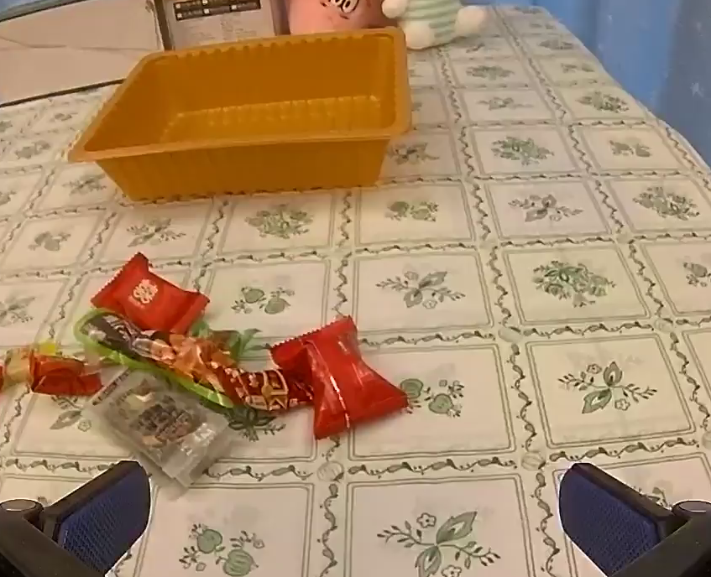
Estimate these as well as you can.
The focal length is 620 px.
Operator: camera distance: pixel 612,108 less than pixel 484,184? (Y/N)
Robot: N.
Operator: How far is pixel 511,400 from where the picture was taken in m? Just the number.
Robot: 0.330
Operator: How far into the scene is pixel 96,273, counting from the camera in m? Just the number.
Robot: 0.452
